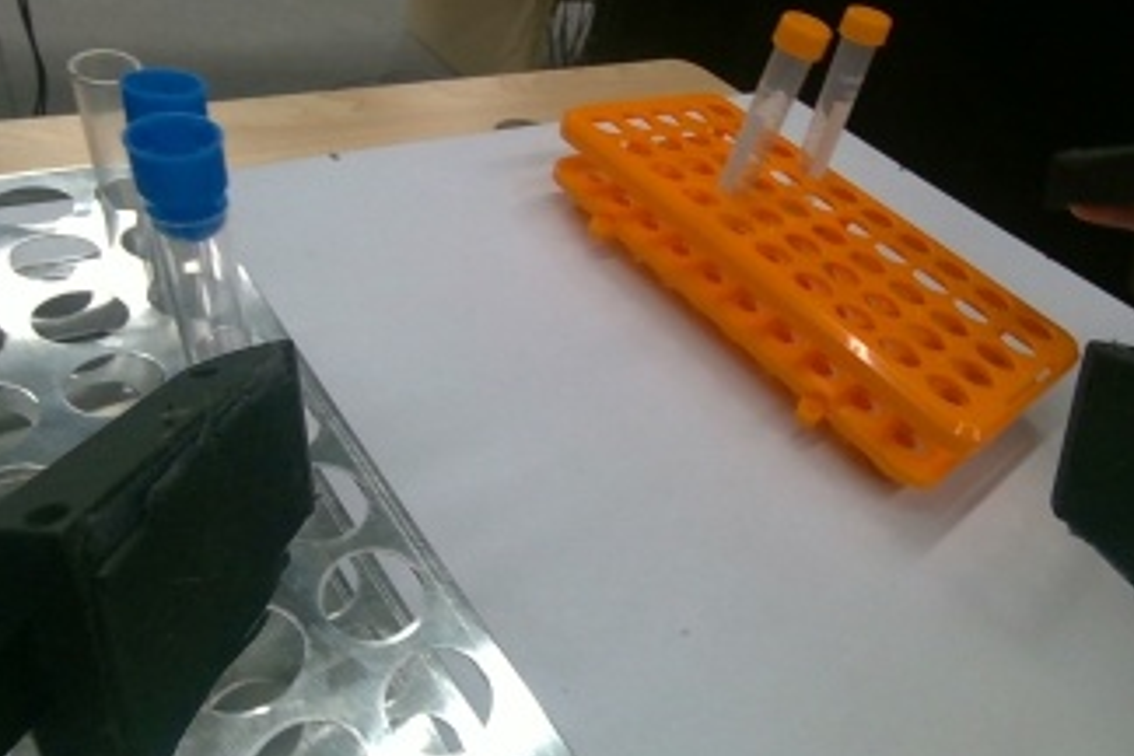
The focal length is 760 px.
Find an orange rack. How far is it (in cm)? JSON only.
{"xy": [915, 358], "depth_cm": 29.8}
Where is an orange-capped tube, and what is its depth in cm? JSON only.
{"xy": [799, 36], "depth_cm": 30.1}
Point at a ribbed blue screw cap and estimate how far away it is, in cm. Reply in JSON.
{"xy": [173, 141], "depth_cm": 14.0}
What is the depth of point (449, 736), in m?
0.127
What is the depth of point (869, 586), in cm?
26.9
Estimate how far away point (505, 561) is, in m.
0.237
